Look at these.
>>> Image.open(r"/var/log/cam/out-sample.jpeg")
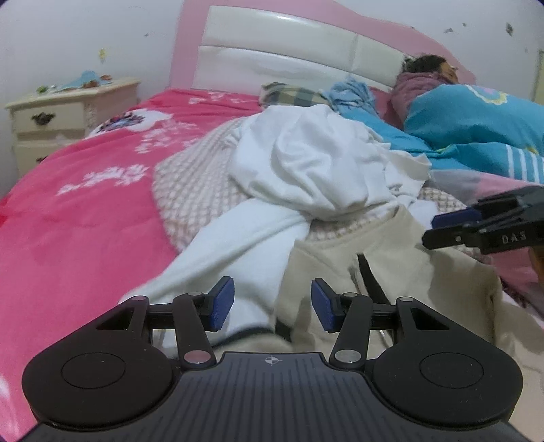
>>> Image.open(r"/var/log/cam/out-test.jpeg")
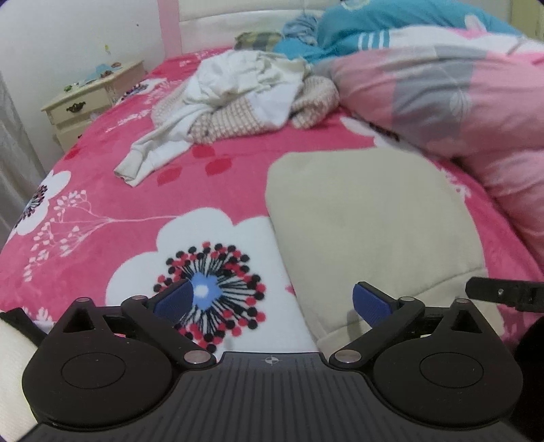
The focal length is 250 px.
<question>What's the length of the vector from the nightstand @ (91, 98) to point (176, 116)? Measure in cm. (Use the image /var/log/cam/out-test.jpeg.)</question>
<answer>88.1 cm.</answer>
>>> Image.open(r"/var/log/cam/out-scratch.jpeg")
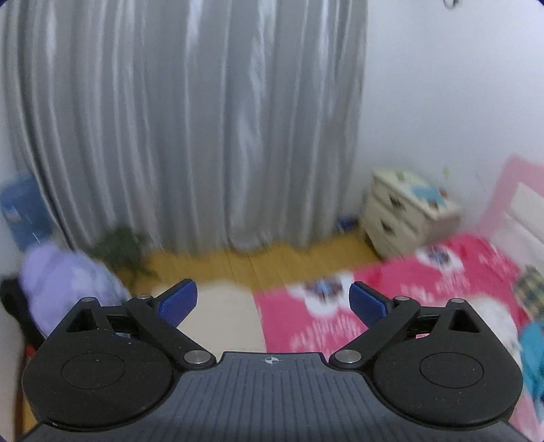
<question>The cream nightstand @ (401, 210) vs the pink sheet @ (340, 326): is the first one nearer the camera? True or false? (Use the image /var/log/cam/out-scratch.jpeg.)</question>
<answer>False.</answer>
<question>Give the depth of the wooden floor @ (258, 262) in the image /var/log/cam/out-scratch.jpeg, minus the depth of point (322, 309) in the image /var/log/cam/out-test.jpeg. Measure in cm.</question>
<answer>130.4 cm.</answer>
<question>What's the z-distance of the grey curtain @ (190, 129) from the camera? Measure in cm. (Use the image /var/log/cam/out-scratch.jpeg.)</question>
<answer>108.3 cm.</answer>
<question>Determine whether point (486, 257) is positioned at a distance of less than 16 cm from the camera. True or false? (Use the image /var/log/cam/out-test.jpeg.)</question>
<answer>False.</answer>
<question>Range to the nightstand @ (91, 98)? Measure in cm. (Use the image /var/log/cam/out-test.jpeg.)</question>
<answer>87.7 cm.</answer>
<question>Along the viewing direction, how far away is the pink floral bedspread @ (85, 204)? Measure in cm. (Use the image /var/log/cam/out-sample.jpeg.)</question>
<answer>24.4 cm.</answer>
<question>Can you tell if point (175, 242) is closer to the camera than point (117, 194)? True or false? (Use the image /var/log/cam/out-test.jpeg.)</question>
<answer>True.</answer>
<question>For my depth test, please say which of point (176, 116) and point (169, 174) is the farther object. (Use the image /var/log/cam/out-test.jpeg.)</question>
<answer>Point (176, 116).</answer>
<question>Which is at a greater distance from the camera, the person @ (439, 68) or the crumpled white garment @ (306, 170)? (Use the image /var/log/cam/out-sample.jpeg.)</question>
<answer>The person.</answer>
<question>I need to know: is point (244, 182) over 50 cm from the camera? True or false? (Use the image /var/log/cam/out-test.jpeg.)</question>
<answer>False.</answer>
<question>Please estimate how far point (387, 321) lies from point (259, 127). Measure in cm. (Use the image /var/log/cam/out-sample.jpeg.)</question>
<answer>30.6 cm.</answer>
